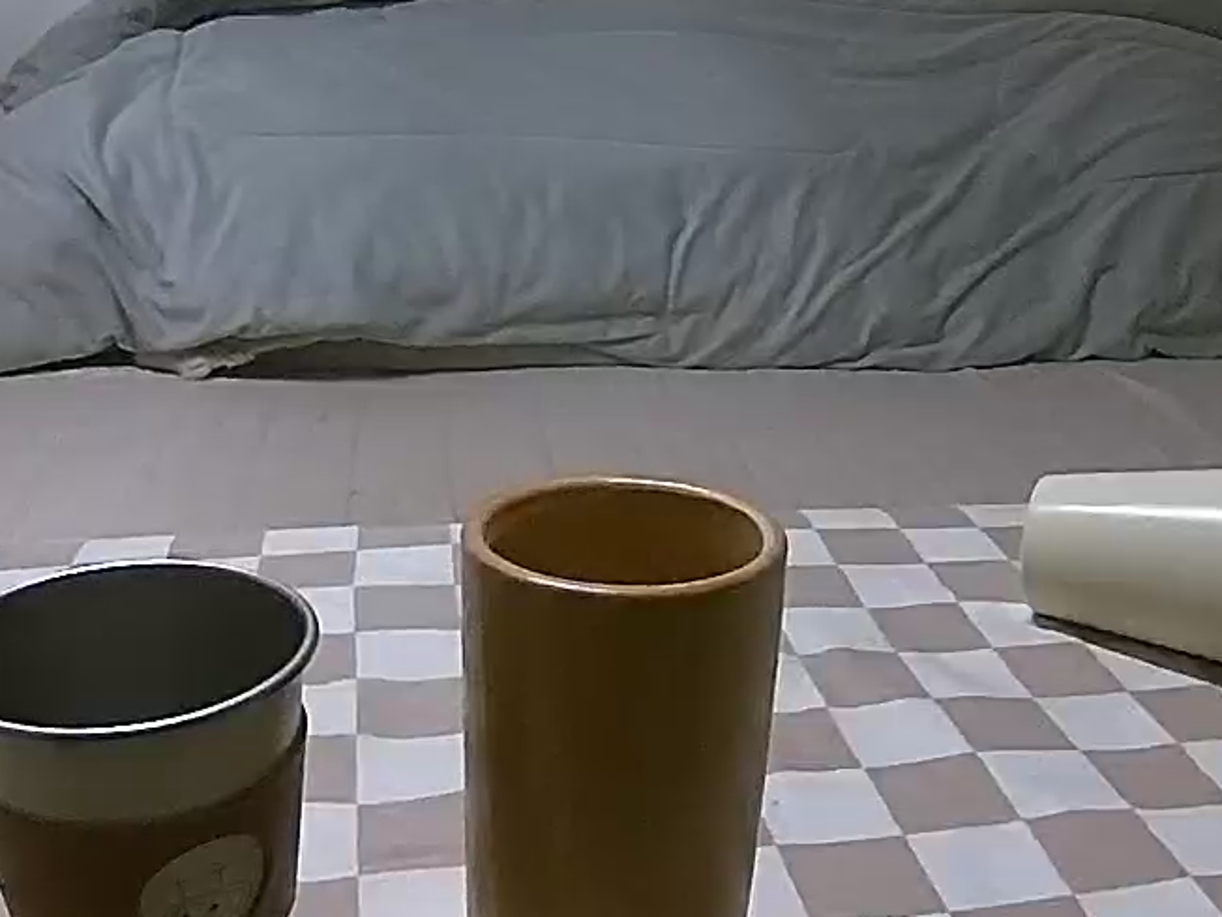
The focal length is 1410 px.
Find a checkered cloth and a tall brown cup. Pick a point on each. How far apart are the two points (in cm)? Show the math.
Checkered cloth: pixel (1131, 835), depth ~ 38.9 cm
Tall brown cup: pixel (619, 606), depth ~ 27.6 cm
Gap in the image plane ~ 19.2 cm
Depth gap = 38.9 - 27.6 = 11.3 cm
Straight-line distance = sqrt(gap in the image plane**2 + depth gap**2) = sqrt(19.2**2 + 11.3**2) = 22.3 cm
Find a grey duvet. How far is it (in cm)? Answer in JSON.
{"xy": [662, 158], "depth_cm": 116.1}
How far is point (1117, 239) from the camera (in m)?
1.174
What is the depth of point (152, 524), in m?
0.828
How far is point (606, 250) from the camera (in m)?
1.142
